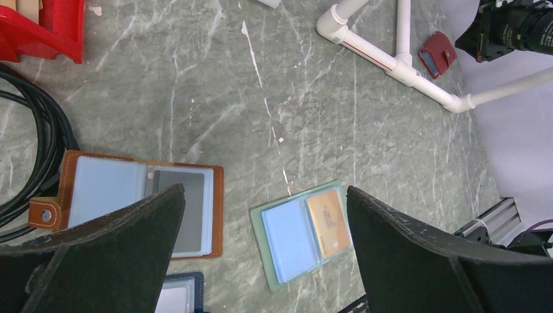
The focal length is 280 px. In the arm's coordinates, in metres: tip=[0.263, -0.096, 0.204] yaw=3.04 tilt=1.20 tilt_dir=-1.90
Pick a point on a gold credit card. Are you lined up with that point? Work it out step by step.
Gold credit card: pixel (325, 202)
Where the gripper would land if lowered straight down: (183, 211)
Offset right in the image ~ 0.194 m
Offset up in the image ~ 0.021 m
Image right, in the arm's axes = (cos(yaw), sin(yaw)) = (cos(3.04), sin(3.04)) = (-0.995, 0.101)
Image up, in the arm's axes = (-sin(yaw), cos(yaw)) = (-0.101, -0.995)
Move = offset right * image right + offset up * image up = 0.194 * (-0.995, 0.101) + 0.021 * (-0.101, -0.995) = (-0.195, -0.001) m
Goal = tip + move = (0.263, -0.096) + (-0.195, -0.001) = (0.068, -0.097) m
Distance to move = sqrt((-0.195)**2 + (-0.001)**2) = 0.195 m
Lined up (within 0.02 m)? 0.195 >= 0.02, so no
